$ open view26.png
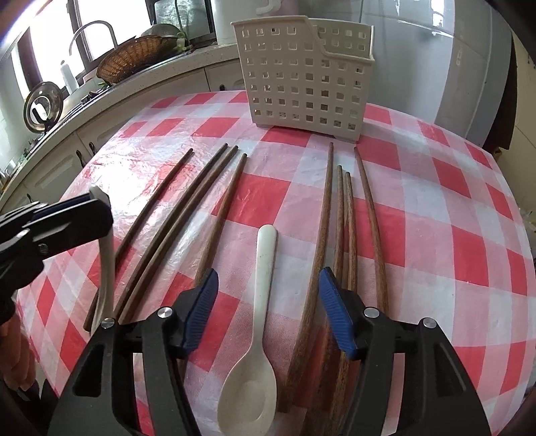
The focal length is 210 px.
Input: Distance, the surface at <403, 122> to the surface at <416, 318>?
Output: The surface at <403, 122> and the surface at <416, 318> sit about 29.5 cm from each other.
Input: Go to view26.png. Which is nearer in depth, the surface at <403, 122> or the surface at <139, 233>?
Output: Comparing how far the surface at <403, 122> and the surface at <139, 233> are from the camera, the nearer is the surface at <139, 233>.
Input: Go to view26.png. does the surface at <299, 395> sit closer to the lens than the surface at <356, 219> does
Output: Yes
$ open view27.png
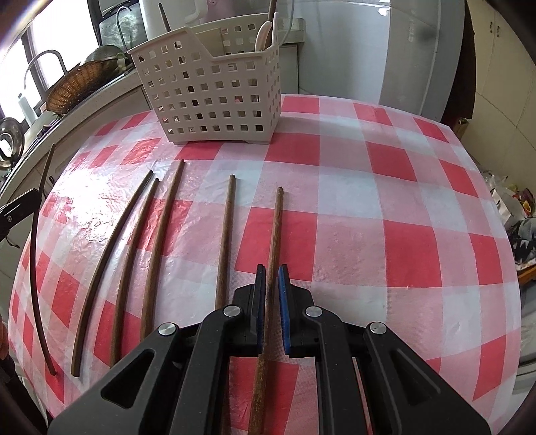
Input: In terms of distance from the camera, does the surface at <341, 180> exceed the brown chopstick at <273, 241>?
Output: Yes
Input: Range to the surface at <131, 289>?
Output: The depth of the surface at <131, 289> is 13.9 cm.
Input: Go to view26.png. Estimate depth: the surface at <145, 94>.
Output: The z-distance from the camera to the surface at <145, 94> is 39.2 cm.
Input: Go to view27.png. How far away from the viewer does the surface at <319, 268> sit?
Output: Along the camera's viewing axis, the surface at <319, 268> is 14.0 cm out.
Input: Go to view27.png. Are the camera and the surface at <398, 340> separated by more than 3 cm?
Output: Yes
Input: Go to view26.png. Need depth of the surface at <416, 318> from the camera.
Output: The surface at <416, 318> lies at roughly 10.9 cm from the camera.
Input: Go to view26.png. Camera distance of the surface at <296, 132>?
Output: The distance from the camera to the surface at <296, 132> comes out to 24.0 cm.
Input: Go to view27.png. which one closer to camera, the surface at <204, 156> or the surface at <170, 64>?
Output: Between the surface at <204, 156> and the surface at <170, 64>, the one more in the foreground is the surface at <170, 64>.
